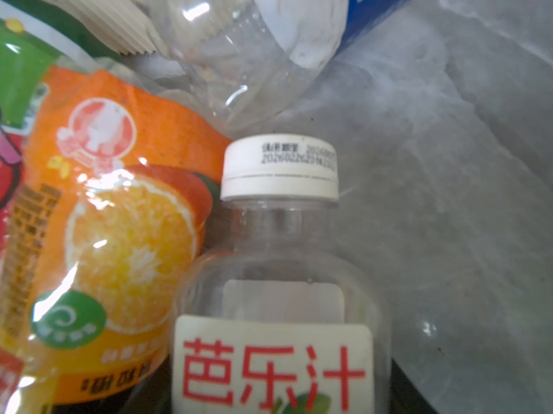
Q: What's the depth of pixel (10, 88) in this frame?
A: 7.9 centimeters
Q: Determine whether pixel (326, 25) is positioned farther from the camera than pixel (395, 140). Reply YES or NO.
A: NO
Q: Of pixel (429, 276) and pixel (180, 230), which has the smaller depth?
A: pixel (180, 230)
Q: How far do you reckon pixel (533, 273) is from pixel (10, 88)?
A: 20.5 centimeters
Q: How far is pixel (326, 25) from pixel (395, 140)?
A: 5.8 centimeters
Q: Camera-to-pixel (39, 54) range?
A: 8.1 centimeters
